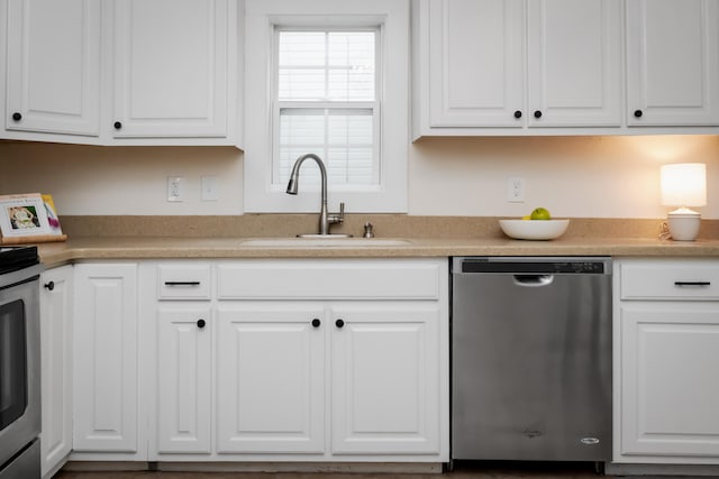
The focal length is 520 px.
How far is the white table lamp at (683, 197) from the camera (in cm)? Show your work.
Endpoints: (683, 163), (684, 241)
Actual span ≈ 36.0 cm
Span in pixels = √((684 − 683)² + (241 − 163)²) = 78 px
Depth = focal length × actual span ÷ span in pixels = 520 × 36.0 ÷ 78 = 240.0 cm
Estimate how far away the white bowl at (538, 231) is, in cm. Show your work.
Endpoints: (499, 226), (569, 225)
Actual span ≈ 29.6 cm
Span in pixels = √((569 − 499)² + (226 − 225)²) = 70 px
Depth = focal length × actual span ÷ span in pixels = 520 × 29.6 ÷ 70 = 219.9 cm
